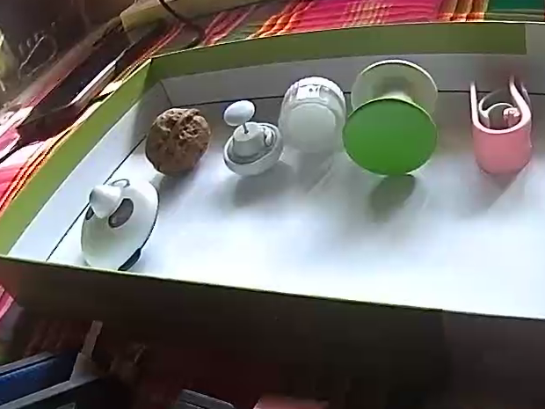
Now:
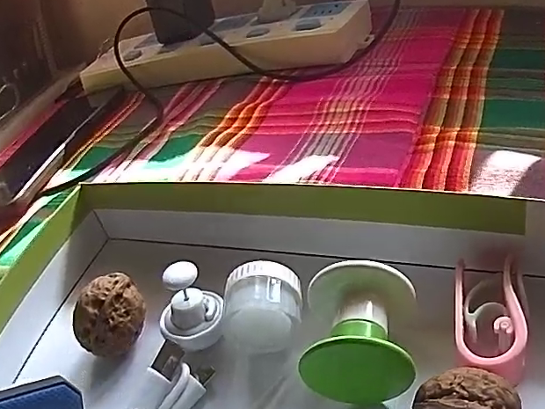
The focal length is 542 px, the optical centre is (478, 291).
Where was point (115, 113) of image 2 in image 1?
[158, 39]
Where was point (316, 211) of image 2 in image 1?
[355, 51]
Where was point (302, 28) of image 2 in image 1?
out of view
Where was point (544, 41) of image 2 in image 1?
out of view
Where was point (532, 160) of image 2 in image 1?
hidden
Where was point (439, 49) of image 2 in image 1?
out of view
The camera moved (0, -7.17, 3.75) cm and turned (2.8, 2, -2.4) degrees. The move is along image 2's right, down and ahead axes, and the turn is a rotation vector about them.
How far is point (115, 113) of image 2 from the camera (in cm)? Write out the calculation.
Same point in image 1: (158, 39)
Lens distortion: too large to triangulate
Estimated depth ≈ 33.2 cm
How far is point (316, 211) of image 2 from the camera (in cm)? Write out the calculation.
Same point in image 1: (355, 51)
Lens distortion: too large to triangulate
Estimated depth ≈ 18.7 cm
